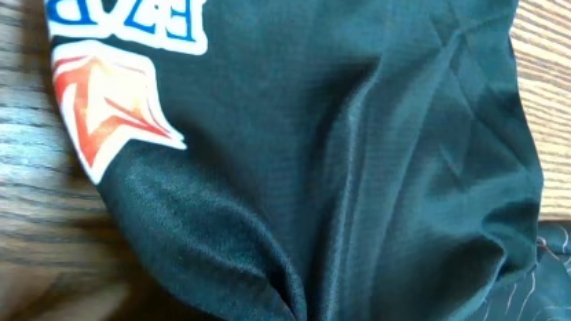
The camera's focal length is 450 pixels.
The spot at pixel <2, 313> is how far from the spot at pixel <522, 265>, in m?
0.206 m
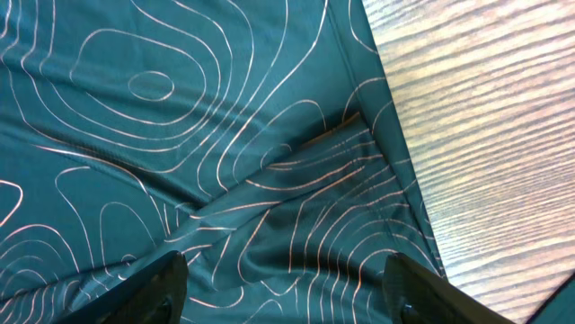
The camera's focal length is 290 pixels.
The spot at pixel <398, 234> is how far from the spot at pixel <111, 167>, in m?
0.214 m
